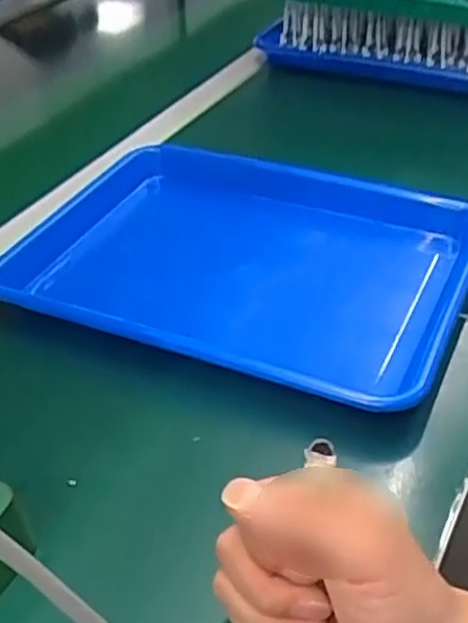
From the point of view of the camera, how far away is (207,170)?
2.194 ft

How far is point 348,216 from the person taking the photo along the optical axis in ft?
2.049

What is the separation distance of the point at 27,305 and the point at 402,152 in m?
0.649

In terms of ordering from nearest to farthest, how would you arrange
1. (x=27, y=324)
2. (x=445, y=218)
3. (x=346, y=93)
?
(x=27, y=324), (x=445, y=218), (x=346, y=93)

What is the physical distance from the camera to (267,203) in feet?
2.143

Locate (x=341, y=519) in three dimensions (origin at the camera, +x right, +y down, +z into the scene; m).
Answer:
(0.042, 0.082, 0.281)

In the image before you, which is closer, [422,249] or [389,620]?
[389,620]

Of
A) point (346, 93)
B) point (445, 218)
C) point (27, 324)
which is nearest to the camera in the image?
point (27, 324)

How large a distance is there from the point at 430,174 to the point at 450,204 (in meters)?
0.440

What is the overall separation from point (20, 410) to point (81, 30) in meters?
2.186

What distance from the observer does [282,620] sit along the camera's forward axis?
11.77 inches

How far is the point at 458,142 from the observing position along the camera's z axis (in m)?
0.952

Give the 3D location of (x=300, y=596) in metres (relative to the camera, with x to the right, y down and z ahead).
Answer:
(0.027, 0.117, 0.292)

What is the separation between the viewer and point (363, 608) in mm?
272

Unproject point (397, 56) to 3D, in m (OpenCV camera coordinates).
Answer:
(0.196, -0.304, 0.896)

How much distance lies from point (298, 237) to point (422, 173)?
16.98 inches

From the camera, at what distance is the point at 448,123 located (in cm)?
94.6

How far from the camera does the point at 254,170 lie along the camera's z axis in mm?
652

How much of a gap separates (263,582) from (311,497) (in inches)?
1.74

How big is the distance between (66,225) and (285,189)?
188 mm

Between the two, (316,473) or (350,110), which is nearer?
(316,473)

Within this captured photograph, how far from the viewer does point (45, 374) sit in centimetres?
51.0

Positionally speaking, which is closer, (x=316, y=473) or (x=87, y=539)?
(x=316, y=473)
